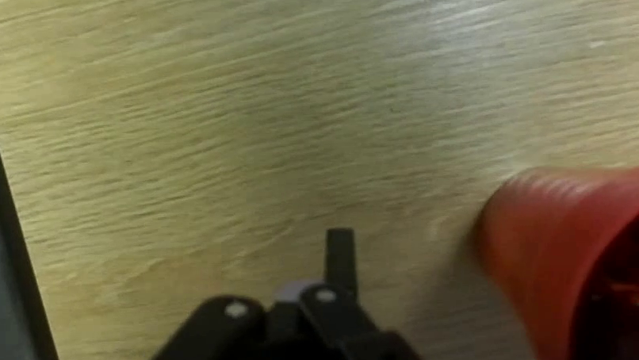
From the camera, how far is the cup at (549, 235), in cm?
15.5 cm
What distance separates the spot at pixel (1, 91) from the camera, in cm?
22.8 cm
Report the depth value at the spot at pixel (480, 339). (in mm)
235 mm
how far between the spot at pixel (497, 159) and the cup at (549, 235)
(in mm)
80 mm
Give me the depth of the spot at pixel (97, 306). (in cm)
23.3 cm
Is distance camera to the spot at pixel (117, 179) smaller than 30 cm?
yes
